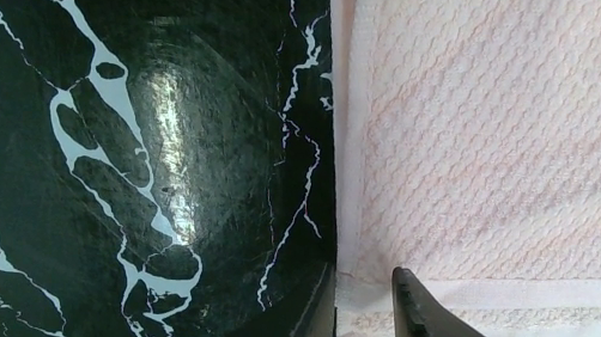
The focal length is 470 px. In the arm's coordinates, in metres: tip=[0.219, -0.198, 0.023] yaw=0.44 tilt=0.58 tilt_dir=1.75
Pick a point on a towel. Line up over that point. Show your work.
Towel: at (541, 102)
Where the gripper would land: (357, 266)
Error right in the image ≈ 0.059 m
Error up in the image ≈ 0.055 m
Image right, in the arm's axes = (cos(yaw), sin(yaw)) = (cos(0.44), sin(0.44)) = (0.905, 0.426)
Image up, in the arm's axes = (-sin(yaw), cos(yaw)) = (-0.426, 0.905)
Move = error right × image right + error up × image up = 0.059 × (0.905, 0.426) + 0.055 × (-0.426, 0.905) = (0.030, 0.075) m
Goal = tip + move = (0.219, -0.198) + (0.030, 0.075) = (0.249, -0.123) m
Distance to move = √(0.030² + 0.075²) = 0.081 m
Already lined up (within 0.02 m)? 0.081 ≥ 0.02, so no
